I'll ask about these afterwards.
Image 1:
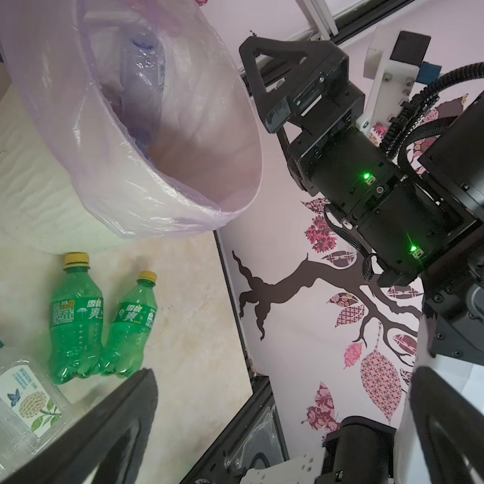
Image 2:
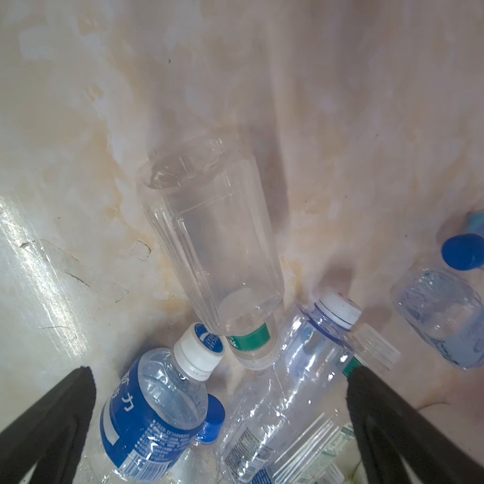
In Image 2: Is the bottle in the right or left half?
right
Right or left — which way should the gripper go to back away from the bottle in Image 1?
right
